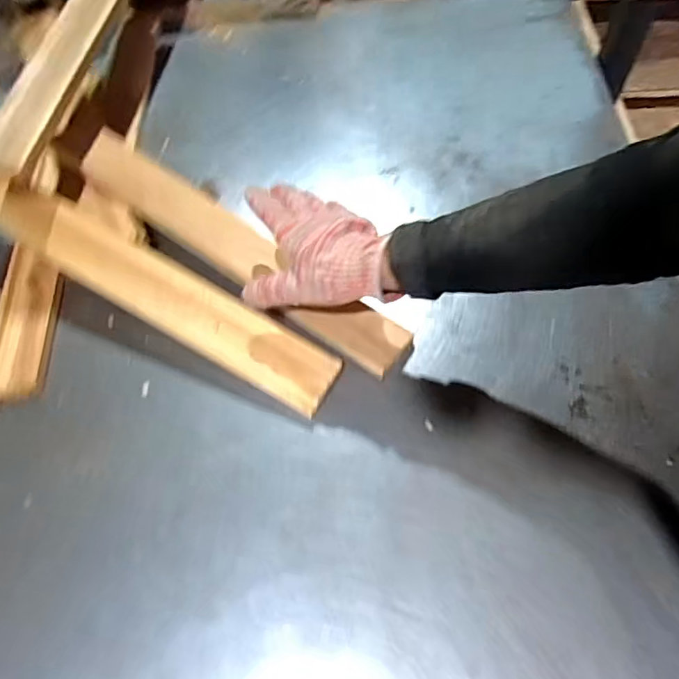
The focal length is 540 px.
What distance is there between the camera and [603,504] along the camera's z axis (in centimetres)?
45.2

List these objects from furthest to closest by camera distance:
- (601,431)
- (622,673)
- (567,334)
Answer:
1. (567,334)
2. (601,431)
3. (622,673)

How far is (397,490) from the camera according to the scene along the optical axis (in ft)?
1.551

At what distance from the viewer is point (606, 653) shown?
1.331 feet

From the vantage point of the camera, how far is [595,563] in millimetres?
437

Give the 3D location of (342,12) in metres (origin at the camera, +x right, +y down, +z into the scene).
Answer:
(0.005, -0.498, 0.815)

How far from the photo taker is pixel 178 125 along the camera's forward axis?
728 millimetres

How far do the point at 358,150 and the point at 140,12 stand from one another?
0.433m

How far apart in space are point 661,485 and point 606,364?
0.117m

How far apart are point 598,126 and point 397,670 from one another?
0.642 m

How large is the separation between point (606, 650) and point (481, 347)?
26.9 centimetres

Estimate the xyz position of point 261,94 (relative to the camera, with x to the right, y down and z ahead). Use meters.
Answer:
(-0.109, -0.345, 0.755)

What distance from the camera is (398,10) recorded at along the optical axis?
0.812m

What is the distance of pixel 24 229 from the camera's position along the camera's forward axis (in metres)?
0.560

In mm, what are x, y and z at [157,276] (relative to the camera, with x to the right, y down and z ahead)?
(-181, -63, 532)

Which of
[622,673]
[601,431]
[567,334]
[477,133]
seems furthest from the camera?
[477,133]

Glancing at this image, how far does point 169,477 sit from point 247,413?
9.0 centimetres

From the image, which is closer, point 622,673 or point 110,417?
point 622,673

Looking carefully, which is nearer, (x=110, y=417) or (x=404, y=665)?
(x=404, y=665)

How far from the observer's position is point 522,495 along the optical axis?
1.514 feet

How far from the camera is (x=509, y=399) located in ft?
1.664

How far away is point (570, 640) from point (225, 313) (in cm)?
40.1

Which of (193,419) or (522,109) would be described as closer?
(193,419)
